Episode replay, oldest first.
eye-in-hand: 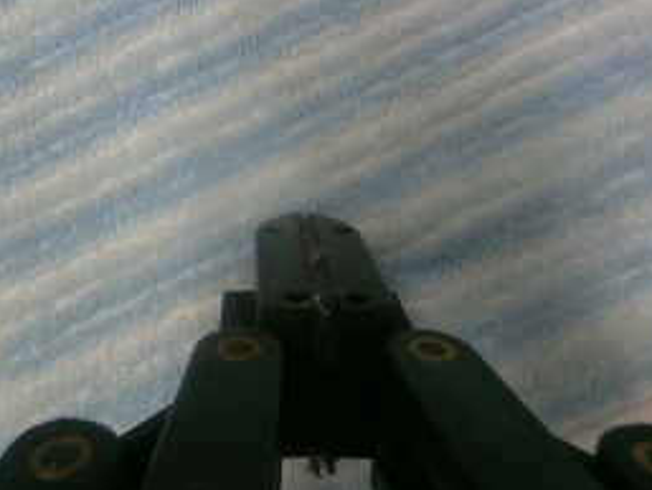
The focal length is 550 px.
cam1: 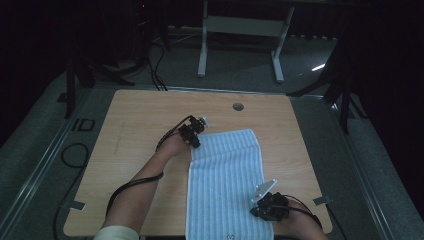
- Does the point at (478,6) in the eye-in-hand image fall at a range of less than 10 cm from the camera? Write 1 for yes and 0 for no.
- 0
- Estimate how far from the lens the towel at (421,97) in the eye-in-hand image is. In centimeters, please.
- approximately 13.4 cm
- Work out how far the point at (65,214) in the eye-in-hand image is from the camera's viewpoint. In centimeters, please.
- approximately 12.9 cm
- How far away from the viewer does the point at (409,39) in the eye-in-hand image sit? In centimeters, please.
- approximately 13.3 cm
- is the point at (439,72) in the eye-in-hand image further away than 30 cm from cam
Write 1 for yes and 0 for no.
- 0
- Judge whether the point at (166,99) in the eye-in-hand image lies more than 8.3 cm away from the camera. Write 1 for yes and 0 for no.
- 1
